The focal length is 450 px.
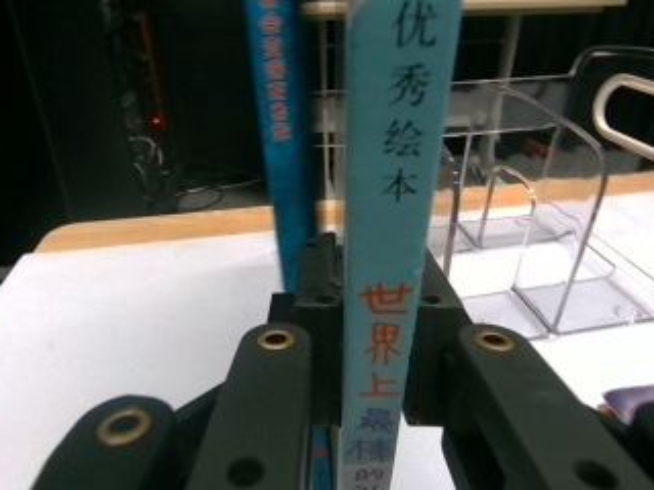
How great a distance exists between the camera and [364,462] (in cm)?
8.5

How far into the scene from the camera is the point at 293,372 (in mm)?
64

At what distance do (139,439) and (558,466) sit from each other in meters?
0.05

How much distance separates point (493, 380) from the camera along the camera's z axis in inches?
2.45

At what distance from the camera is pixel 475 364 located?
66 mm

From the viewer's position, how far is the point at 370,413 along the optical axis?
7.7 cm

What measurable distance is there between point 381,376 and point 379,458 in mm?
23

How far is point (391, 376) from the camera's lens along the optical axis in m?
0.07

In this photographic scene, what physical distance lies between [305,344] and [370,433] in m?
0.02

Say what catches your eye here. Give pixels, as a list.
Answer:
- darker blue book [278,123]

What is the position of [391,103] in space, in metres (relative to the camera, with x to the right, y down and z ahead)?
(0.007, -0.016, 0.051)

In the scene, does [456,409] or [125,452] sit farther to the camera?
[456,409]

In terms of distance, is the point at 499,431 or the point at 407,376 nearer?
the point at 499,431

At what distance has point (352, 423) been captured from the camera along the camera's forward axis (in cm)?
7.9

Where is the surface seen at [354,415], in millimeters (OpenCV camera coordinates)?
(5, 30, 78)

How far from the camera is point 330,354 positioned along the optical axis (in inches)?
3.13
